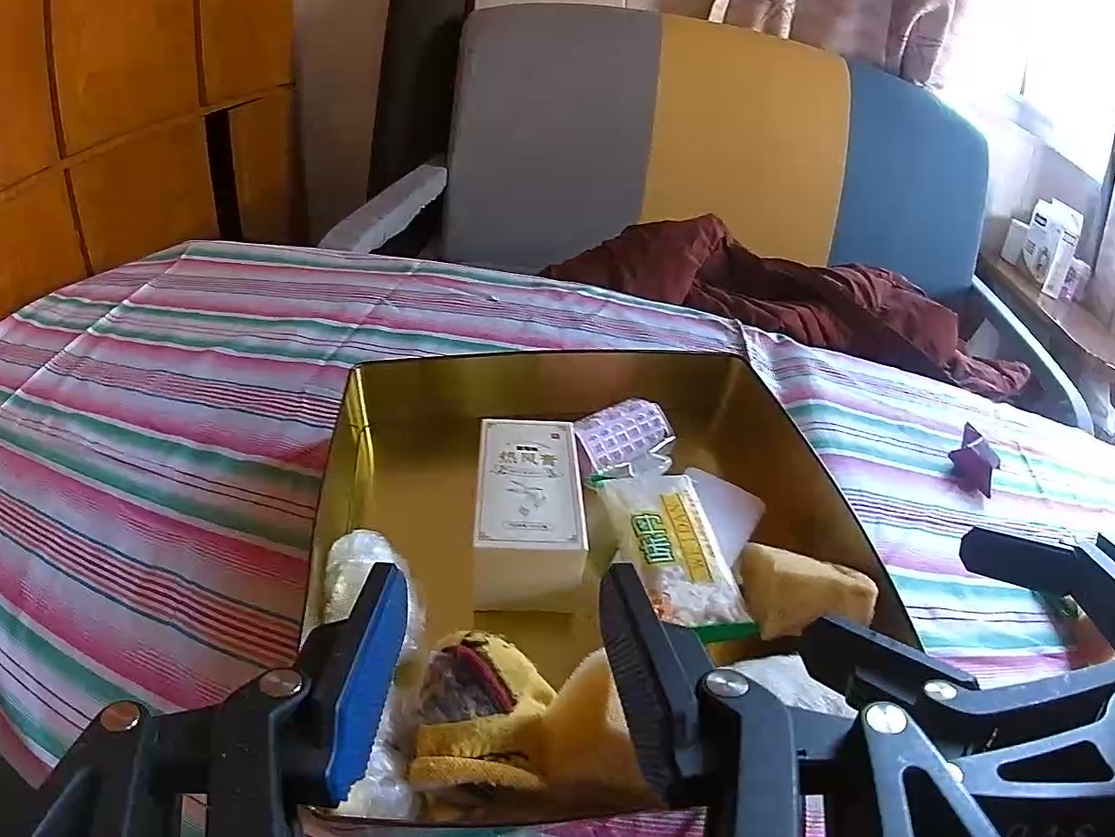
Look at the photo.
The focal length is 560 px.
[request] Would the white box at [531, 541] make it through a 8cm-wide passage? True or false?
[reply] True
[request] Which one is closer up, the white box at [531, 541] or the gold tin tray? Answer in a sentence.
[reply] In this photo, of the white box at [531, 541] and the gold tin tray, the one closer to the camera is the white box.
